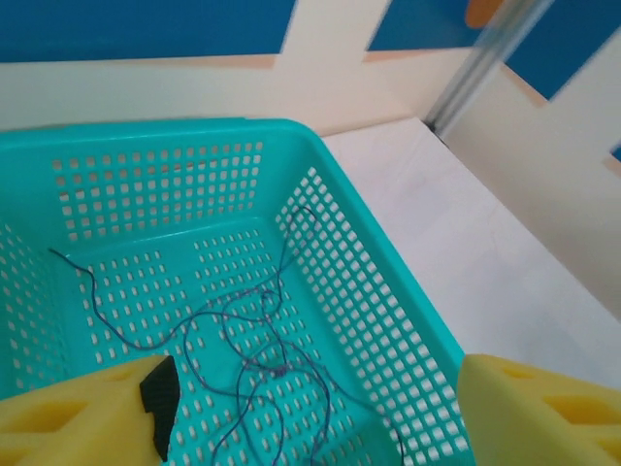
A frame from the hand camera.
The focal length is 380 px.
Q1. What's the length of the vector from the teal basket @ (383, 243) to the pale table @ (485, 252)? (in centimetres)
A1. 27.1 centimetres

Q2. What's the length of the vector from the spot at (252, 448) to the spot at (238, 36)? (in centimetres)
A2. 33.5 centimetres

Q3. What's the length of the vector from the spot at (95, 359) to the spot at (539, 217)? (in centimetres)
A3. 65.1 centimetres

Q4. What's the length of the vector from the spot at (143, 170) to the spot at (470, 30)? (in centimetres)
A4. 50.2 centimetres

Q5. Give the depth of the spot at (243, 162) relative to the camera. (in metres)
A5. 0.348 metres

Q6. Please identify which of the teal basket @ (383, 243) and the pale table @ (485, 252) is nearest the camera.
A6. the teal basket

